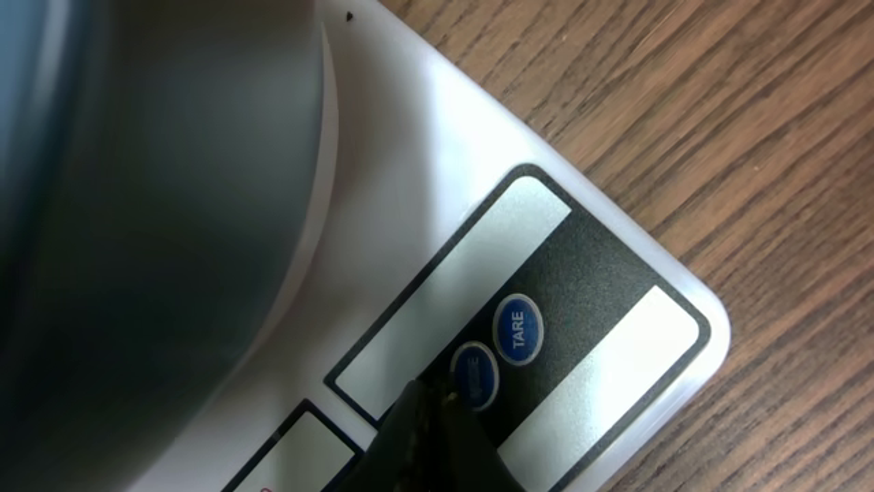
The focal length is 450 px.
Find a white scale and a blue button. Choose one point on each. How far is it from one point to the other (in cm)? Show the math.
White scale: at (434, 145), depth ≈ 9.8 cm
Blue button: at (516, 328), depth ≈ 9.7 cm
Difference across the image ≈ 4.4 cm
Depth difference = 9.8 - 9.7 = 0.1 cm
Distance = sqrt(difference across the image^2 + depth difference^2) = sqrt(4.4^2 + 0.1^2) = 4.4 cm
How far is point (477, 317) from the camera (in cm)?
9.8
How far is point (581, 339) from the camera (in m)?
0.10
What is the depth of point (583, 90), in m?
0.12
